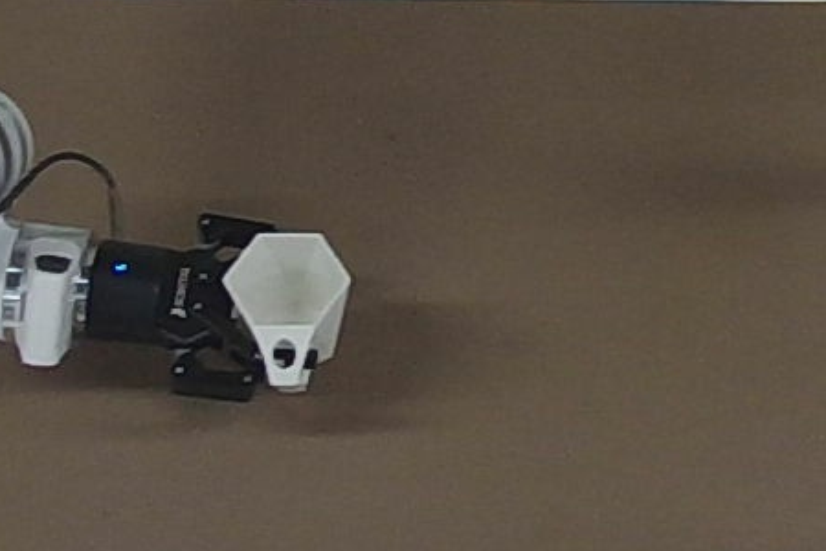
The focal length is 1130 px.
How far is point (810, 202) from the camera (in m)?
1.091
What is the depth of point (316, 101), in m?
1.154
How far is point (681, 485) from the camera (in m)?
0.921
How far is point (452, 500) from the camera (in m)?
0.910
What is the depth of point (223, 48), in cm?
119.8
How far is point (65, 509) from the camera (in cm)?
89.9
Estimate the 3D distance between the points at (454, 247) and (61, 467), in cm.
38.1
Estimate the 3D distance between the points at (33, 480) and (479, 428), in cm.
36.1
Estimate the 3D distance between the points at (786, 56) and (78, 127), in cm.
73.4
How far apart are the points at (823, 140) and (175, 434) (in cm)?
67.3
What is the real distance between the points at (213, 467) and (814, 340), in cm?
52.4
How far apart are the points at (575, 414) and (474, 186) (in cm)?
25.9
